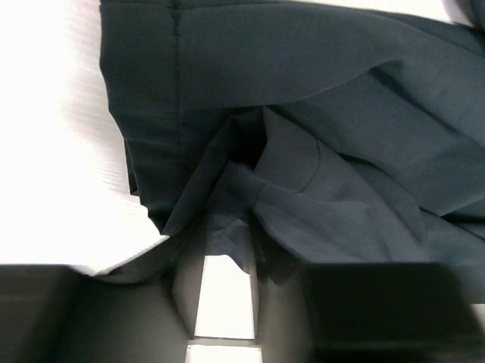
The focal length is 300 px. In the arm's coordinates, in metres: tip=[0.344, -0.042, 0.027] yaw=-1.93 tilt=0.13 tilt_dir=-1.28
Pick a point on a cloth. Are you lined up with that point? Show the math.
Cloth: at (329, 121)
Spot straight below the gripper: (225, 213)
Error right in the picture ~ 0.046 m
Error up in the picture ~ 0.047 m
Picture right, in the arm's axes = (cos(yaw), sin(yaw)) = (cos(-1.93), sin(-1.93)) = (-0.352, -0.936)
Picture up, in the arm's axes = (-sin(yaw), cos(yaw)) = (0.936, -0.352)
Move = error right * picture right + error up * picture up = 0.046 * (-0.352, -0.936) + 0.047 * (0.936, -0.352) = (0.028, -0.060) m
Goal = tip + move = (0.344, -0.042) + (0.028, -0.060) = (0.372, -0.102) m
Distance to move = sqrt(0.028**2 + (-0.060)**2) = 0.066 m
Lined up (within 0.02 m)? 0.066 >= 0.02, so no
